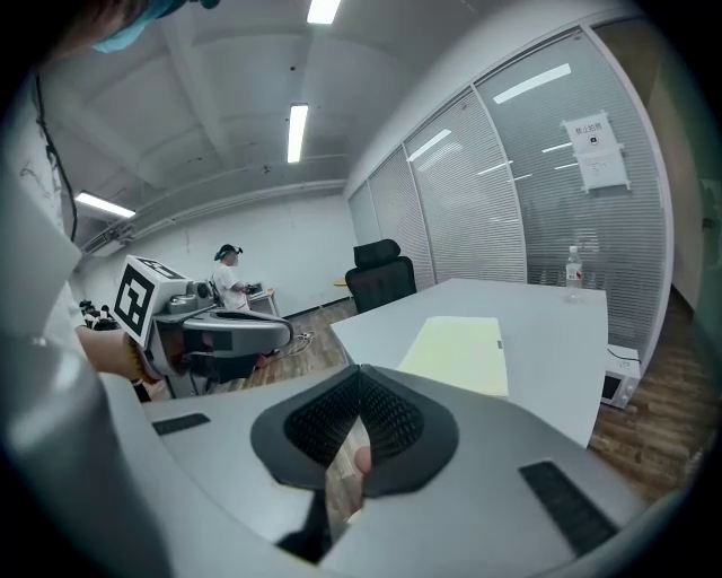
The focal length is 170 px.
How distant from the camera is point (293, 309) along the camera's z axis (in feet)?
12.587

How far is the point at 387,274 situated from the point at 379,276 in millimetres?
60

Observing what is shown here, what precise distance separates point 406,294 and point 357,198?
3070 millimetres

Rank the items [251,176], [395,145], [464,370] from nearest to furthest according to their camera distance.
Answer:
[464,370] < [395,145] < [251,176]

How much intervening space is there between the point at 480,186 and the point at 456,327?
145.6 cm

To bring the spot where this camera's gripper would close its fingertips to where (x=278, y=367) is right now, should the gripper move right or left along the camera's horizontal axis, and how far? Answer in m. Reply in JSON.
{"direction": "left", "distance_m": 0.998}

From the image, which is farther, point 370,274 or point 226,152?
point 226,152

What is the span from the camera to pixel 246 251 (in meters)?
3.437

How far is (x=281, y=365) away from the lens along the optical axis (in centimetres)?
188.2

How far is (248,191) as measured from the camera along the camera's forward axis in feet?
10.187

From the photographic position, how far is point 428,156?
160.0 cm

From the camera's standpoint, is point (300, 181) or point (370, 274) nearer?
point (370, 274)

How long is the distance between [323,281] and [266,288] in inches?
51.92

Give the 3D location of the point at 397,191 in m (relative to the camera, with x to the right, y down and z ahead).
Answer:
(0.521, -1.370, 2.261)

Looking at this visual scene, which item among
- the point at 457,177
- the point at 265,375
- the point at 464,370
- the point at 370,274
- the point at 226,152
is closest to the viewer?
the point at 464,370

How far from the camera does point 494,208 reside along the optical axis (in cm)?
116.5

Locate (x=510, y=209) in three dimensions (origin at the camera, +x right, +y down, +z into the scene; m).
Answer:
(1.188, -0.613, 1.043)

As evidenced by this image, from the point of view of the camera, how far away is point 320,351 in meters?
2.044

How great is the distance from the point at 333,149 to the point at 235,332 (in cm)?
436.2

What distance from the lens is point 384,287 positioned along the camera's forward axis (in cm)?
116.5

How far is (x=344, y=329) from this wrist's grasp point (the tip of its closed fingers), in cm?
73.0

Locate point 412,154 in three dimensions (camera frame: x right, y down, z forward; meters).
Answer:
(0.636, -1.656, 1.789)

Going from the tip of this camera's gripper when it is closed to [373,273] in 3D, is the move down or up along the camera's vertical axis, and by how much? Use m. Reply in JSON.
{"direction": "up", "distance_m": 0.138}

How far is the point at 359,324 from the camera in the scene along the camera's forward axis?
0.830 metres

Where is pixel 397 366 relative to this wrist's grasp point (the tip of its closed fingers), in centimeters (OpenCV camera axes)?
(11.2, 17.9, 35.8)

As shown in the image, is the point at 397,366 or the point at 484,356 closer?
the point at 484,356

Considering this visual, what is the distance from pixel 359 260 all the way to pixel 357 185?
2931 mm
